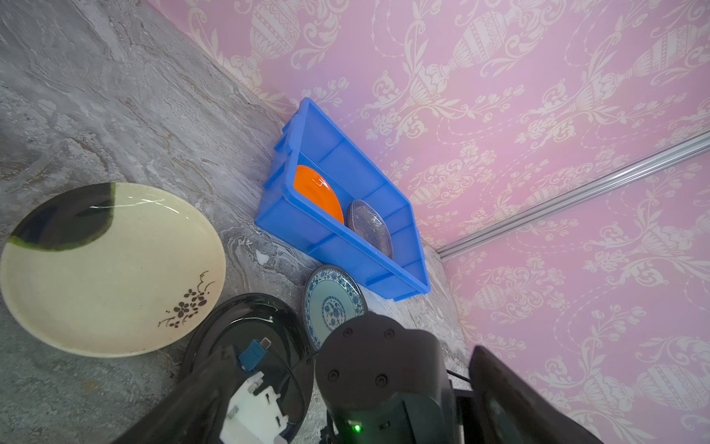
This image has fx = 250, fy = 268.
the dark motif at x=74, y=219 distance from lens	0.208 meters.
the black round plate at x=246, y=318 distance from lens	0.280 meters.
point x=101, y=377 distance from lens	0.190 meters.
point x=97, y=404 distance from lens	0.183 meters.
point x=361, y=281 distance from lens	0.486 meters.
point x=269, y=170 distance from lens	0.438 meters.
